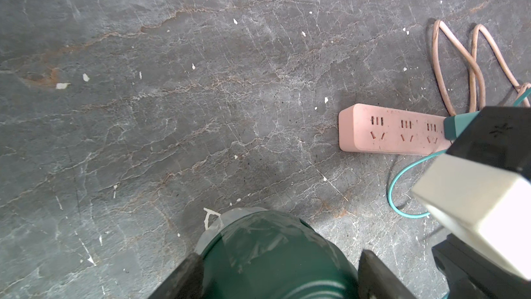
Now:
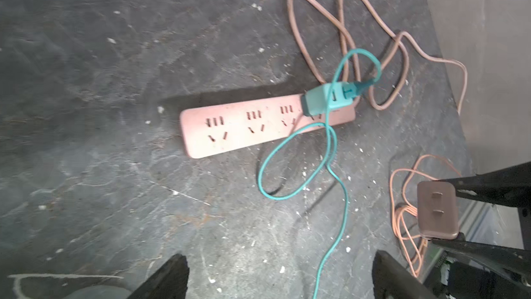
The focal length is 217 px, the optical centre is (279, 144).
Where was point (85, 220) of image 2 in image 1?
[259, 179]
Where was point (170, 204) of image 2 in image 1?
[319, 188]
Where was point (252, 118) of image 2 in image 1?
[404, 127]
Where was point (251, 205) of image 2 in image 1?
[379, 214]
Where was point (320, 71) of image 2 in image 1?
[451, 102]
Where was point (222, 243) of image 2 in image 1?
[352, 243]
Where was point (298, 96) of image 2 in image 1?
[442, 118]
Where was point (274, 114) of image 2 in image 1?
[421, 129]
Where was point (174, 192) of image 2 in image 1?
[324, 178]
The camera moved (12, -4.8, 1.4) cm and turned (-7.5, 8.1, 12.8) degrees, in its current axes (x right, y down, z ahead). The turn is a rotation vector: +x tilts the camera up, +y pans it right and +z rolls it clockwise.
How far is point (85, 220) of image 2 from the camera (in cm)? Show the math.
In image 1: (259, 179)
Lens distortion: small
Without the rotation = (259, 179) rotated by (7.5, -8.1, -12.8) degrees = (233, 158)
Disparity in x = 233 - 85 = 148 px
Pixels from centre = 233 - 279 = -46 px
Depth = (focal length * move right - pixels from centre * move ahead) / disparity = (217 * 12 - (-46) * 1.4) / 148 = (2604 - (-64.4)) / 148 = 2668.4 / 148 = 18.0 cm
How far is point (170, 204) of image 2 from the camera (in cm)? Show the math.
In image 1: (319, 188)
Lens distortion: small
Without the rotation = (319, 188) rotated by (7.5, -8.1, -12.8) degrees = (293, 152)
Disparity in x = 293 - 170 = 123 px
Pixels from centre = 293 - 279 = 14 px
Depth = (focal length * move right - pixels from centre * move ahead) / disparity = (217 * 12 - 14 * 1.4) / 123 = (2604 - 19.6) / 123 = 2584.4 / 123 = 21.0 cm
